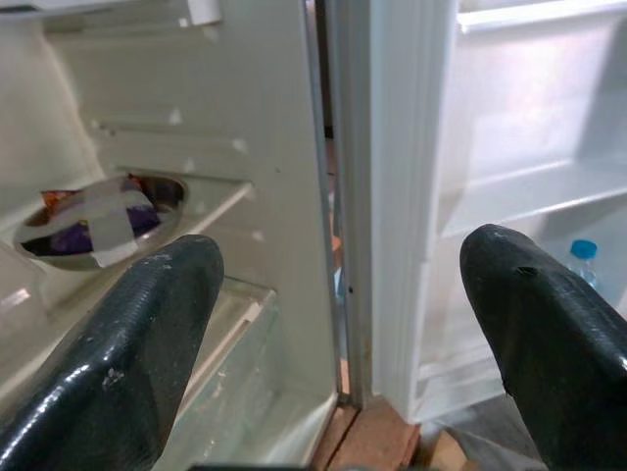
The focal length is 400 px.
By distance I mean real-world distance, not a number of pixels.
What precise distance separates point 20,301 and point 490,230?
326 millimetres

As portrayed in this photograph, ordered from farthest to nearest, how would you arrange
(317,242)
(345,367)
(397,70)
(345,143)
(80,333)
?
(345,367)
(317,242)
(345,143)
(397,70)
(80,333)

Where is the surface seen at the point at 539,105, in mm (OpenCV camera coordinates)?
(259, -150, 462)

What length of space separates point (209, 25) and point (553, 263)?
0.429 meters

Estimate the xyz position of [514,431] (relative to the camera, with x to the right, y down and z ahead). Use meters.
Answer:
(0.445, 0.437, 0.891)

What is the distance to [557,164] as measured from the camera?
0.516m

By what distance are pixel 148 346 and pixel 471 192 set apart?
489 mm

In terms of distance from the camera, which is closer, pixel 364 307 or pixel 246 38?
pixel 246 38

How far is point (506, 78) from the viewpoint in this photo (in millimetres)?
430

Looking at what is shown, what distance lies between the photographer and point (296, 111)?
0.435 metres

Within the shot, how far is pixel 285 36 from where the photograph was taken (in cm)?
39.2

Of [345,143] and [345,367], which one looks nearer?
[345,143]

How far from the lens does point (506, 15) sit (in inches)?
12.22

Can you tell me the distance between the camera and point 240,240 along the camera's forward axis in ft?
1.900

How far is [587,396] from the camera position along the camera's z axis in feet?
0.199

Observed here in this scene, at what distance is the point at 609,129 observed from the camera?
0.509m

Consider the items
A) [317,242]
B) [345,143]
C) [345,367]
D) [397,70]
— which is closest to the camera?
[397,70]

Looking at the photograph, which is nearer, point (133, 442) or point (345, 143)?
point (133, 442)

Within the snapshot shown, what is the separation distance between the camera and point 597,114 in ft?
1.616

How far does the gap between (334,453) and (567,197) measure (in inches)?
21.44

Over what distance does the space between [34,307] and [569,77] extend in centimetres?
57.3

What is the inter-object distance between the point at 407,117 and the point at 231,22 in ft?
0.662

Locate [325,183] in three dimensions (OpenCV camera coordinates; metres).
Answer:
(0.012, -0.060, 0.476)
